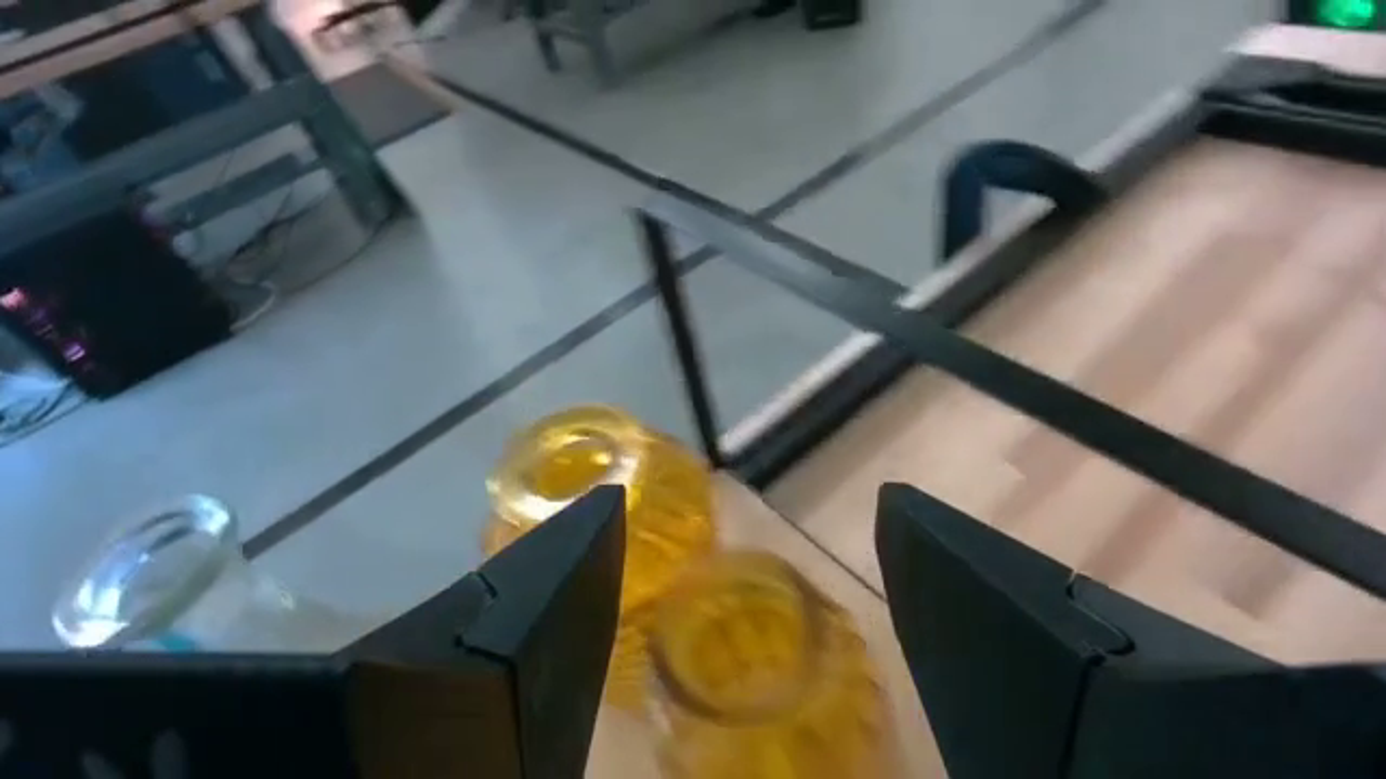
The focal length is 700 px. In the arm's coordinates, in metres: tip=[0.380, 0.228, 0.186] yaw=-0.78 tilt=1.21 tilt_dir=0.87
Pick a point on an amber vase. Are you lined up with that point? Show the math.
Amber vase: at (746, 637)
Spot straight below the gripper: below the image
Error right in the image ≈ -0.011 m
Error up in the image ≈ 0.009 m
Image right, in the arm's axes = (cos(yaw), sin(yaw)) = (cos(-0.78), sin(-0.78)) = (0.711, -0.703)
Image up, in the arm's axes = (-sin(yaw), cos(yaw)) = (0.703, 0.711)
Move = error right * image right + error up * image up = -0.011 * (0.711, -0.703) + 0.009 * (0.703, 0.711) = (-0.001, 0.014) m
Goal = tip + move = (0.380, 0.228) + (-0.001, 0.014) = (0.379, 0.242) m
Length of the move = sqrt((-0.001)^2 + 0.014^2) = 0.014 m
Lined up (within 0.02 m)? 0.014 < 0.02, so yes
